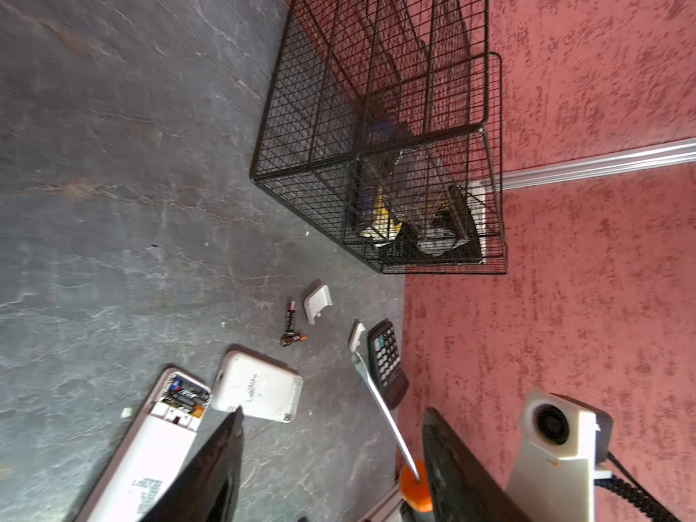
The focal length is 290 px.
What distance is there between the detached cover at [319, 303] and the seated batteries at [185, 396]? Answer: ~229 millimeters.
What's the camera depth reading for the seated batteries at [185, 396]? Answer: ~253 millimeters.
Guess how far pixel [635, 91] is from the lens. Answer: ~541 millimeters.
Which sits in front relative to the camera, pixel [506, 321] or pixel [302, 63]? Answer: Pixel [302, 63].
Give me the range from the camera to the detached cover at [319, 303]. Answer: ~452 millimeters.
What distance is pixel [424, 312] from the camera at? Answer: ~838 millimeters.
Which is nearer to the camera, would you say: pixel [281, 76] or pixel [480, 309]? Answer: Pixel [281, 76].
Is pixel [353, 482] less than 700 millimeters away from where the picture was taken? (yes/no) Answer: Yes.
